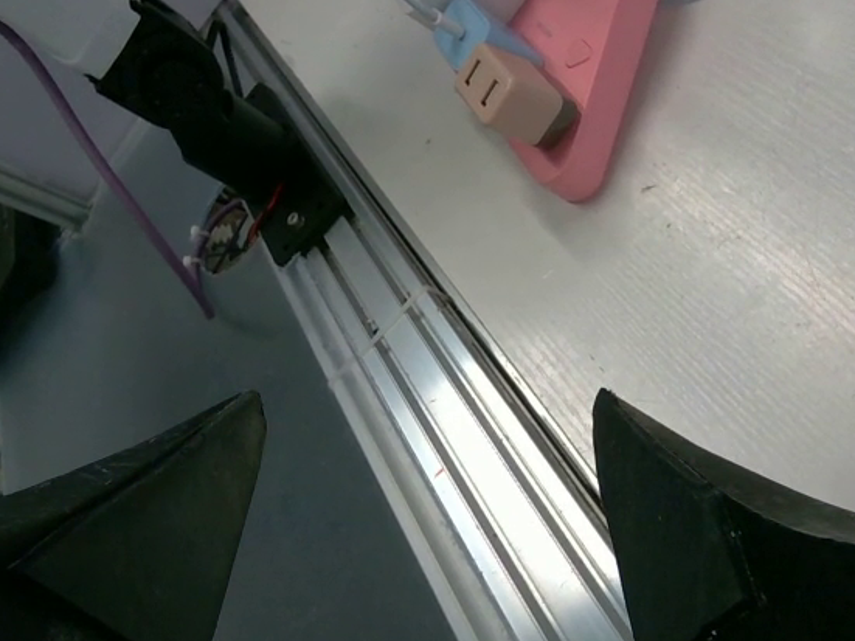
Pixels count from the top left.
Give the position of the beige plug in the camera frame (x right, y down, z forward), in meters. (0.023, -0.110, 0.268)
From the gripper camera's point of view, where exactly is the pink charger? Please answer with x, y, z in meters using the axes x right, y down, z forward. (0.070, -0.157, 0.300)
